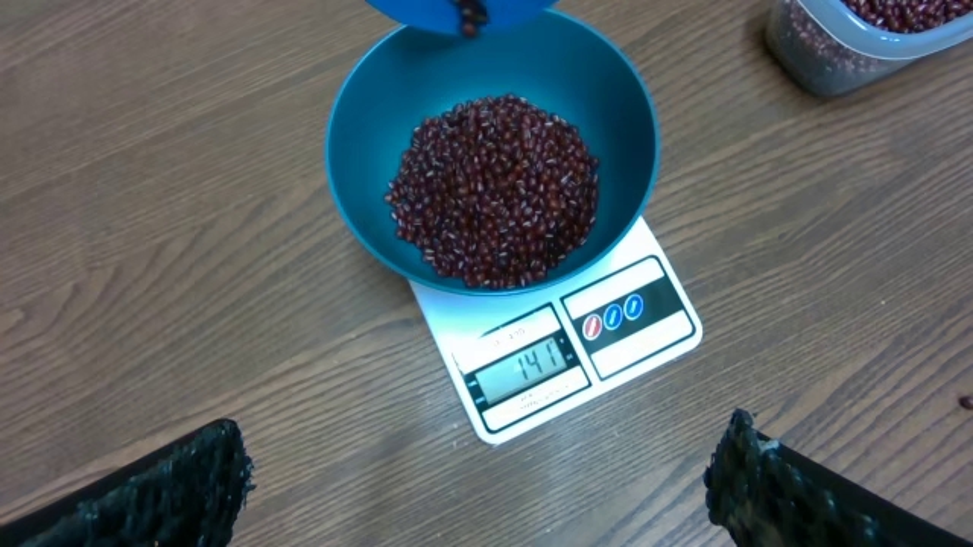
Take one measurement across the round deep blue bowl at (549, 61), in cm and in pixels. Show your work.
Actual span ≈ 16.5 cm
Edges: (327, 175), (659, 137)
Apparent span = √((659 - 327)² + (175 - 137)²) = 334 px
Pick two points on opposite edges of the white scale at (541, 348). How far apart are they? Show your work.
Actual span ≈ 15.1 cm
Edges: (448, 367), (671, 268)
Apparent span = √((671 - 448)² + (367 - 268)²) = 244 px
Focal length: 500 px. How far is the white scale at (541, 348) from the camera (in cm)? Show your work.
Depth = focal length × actual span / apparent span = 500 × 15.1 / 244 = 30.9 cm
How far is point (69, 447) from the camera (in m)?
0.306
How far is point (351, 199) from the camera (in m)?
0.256
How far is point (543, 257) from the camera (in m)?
0.287
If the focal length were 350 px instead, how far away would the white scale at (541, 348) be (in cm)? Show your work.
Depth = focal length × actual span / apparent span = 350 × 15.1 / 244 = 21.7 cm
